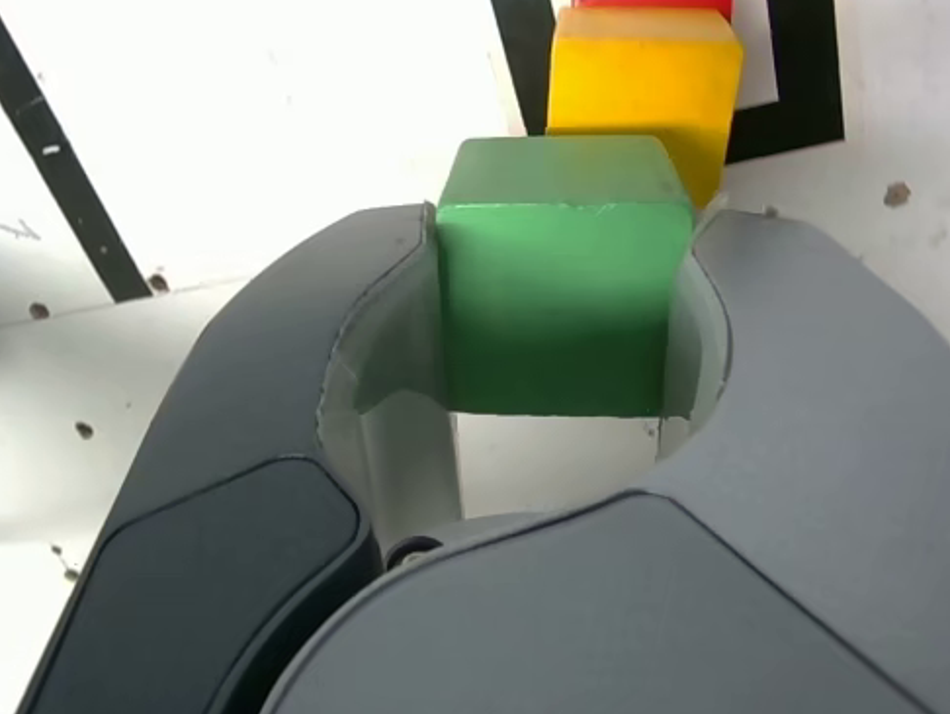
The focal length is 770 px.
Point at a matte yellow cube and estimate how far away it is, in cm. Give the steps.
Pixel: (634, 69)
Opposite edges: (553, 78), (731, 113)
Apparent size = √((731 − 553)² + (113 − 78)²) = 181 px
True size ≈ 3.7 cm
Distance from the camera = focal length × true size / apparent size = 770 × 3.7 / 181 = 15.7 cm
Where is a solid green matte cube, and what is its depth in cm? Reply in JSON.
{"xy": [563, 233], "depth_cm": 11.3}
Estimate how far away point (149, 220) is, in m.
0.302
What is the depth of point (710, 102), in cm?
15.6
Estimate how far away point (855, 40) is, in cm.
22.6
